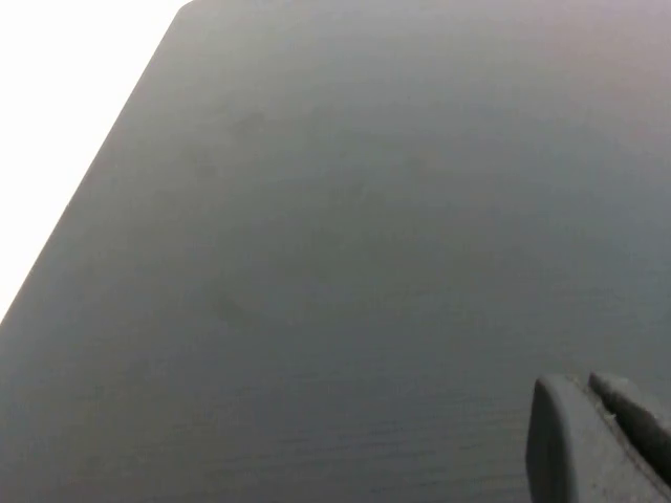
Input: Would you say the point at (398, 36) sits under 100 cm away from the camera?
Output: Yes.
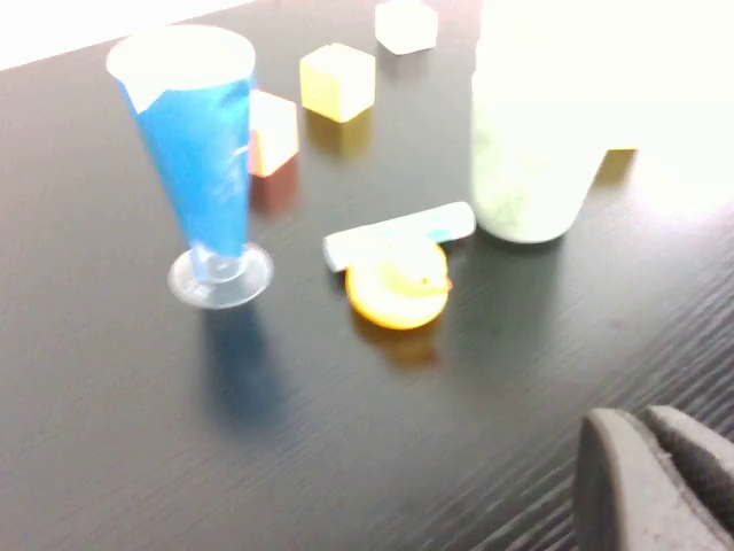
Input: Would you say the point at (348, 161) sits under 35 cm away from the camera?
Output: No.
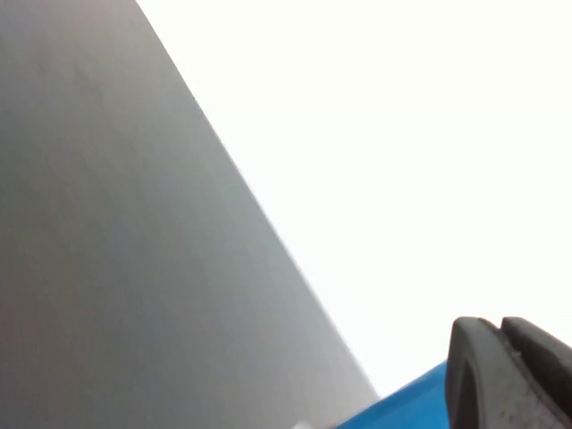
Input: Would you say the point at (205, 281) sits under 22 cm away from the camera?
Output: No.
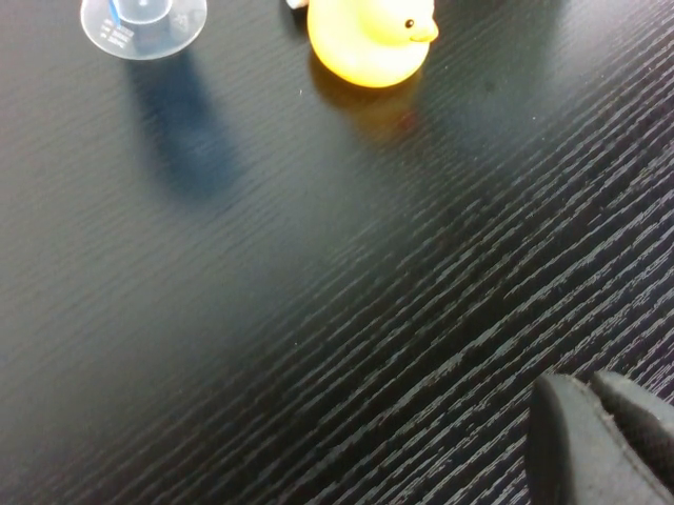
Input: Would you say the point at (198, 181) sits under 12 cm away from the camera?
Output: No.
